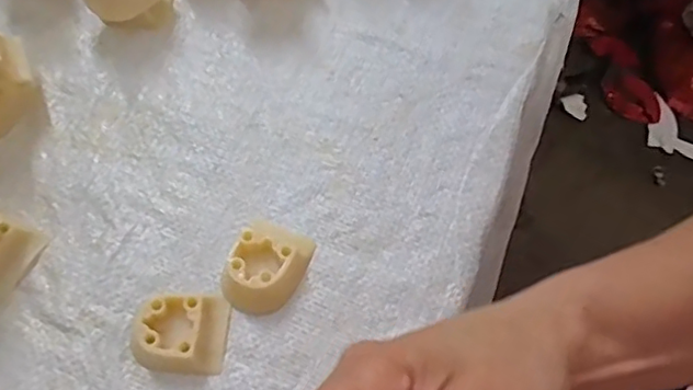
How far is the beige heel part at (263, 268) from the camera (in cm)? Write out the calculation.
Opposite edges: (282, 227), (247, 313)
True span ~ 4.6 cm
Apparent span = sqrt((282 - 247)**2 + (313 - 227)**2) = 93 px
Focal length ~ 640 px
Depth = focal length * true span / apparent span = 640 * 4.6 / 93 = 31.7 cm
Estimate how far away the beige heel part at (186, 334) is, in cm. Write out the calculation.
Opposite edges: (131, 334), (227, 334)
True span ~ 4.6 cm
Apparent span = 227 - 131 = 96 px
Depth = focal length * true span / apparent span = 640 * 4.6 / 96 = 30.7 cm
